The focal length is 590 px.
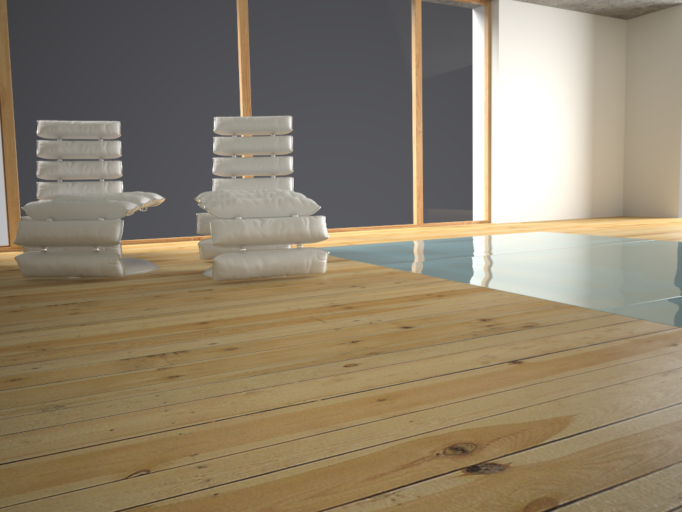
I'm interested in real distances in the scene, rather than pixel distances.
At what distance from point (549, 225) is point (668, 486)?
556cm

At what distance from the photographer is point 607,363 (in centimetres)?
144

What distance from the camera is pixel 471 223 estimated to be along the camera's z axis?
6.60 meters

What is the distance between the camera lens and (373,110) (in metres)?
5.94

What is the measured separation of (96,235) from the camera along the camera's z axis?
9.44ft

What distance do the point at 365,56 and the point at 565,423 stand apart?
5.23 m

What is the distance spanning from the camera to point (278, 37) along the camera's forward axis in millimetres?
5416

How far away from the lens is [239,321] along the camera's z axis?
1.97 m

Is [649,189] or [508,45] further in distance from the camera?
[649,189]

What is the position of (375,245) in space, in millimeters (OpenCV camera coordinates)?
(256, 55, 4406)

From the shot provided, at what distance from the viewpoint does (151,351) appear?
1619 millimetres

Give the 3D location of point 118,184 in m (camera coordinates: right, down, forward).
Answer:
(-1.62, -0.39, 4.30)

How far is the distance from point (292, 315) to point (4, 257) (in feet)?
9.96

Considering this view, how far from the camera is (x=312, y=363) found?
149cm

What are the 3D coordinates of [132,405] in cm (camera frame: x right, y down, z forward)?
(-43, 34, 121)

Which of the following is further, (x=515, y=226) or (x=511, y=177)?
(x=511, y=177)

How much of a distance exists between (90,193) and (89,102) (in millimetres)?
1670

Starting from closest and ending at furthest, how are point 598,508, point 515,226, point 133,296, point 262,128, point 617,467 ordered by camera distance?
point 598,508, point 617,467, point 133,296, point 262,128, point 515,226

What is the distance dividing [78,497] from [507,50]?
655cm

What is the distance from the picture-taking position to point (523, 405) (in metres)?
1.17

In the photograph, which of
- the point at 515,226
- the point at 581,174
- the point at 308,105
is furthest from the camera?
the point at 581,174

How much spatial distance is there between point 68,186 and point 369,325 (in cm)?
313

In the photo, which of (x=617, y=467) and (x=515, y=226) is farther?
(x=515, y=226)
